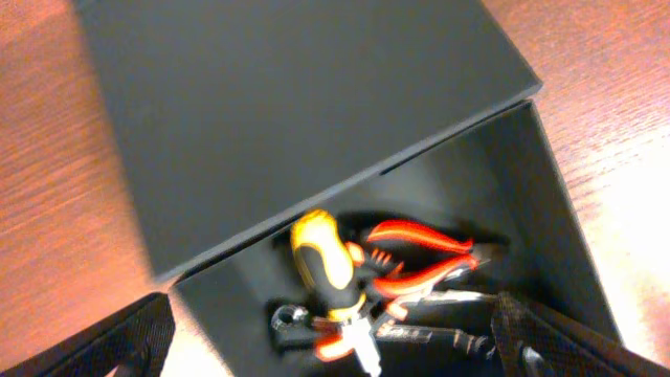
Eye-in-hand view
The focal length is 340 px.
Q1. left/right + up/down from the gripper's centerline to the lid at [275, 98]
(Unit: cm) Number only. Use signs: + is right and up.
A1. (-2.9, +3.8)

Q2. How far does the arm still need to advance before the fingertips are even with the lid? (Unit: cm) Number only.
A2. 10.1

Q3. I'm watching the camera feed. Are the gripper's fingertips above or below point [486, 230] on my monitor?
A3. below

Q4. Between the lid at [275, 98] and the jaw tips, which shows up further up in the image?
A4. the lid at [275, 98]

